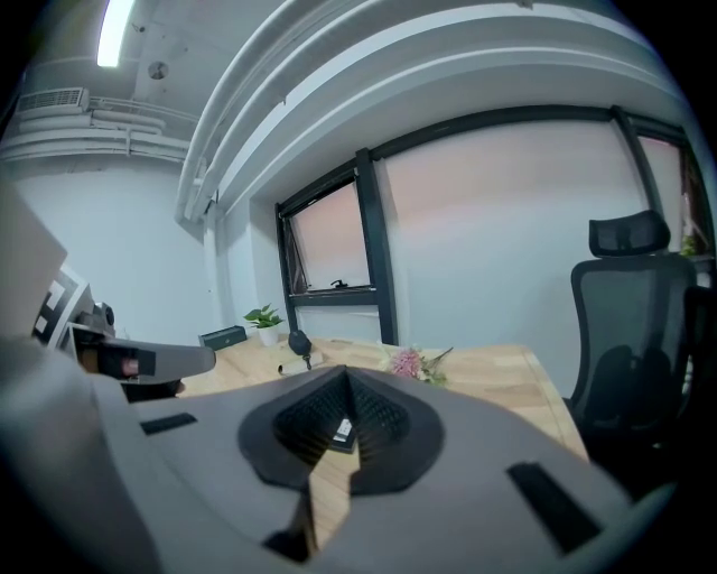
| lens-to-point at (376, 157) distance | 35.1 inches |
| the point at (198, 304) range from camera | 59.7 inches |
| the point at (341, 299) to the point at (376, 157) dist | 37.1 inches |
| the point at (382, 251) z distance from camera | 34.9 inches |
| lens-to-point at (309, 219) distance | 52.6 inches |
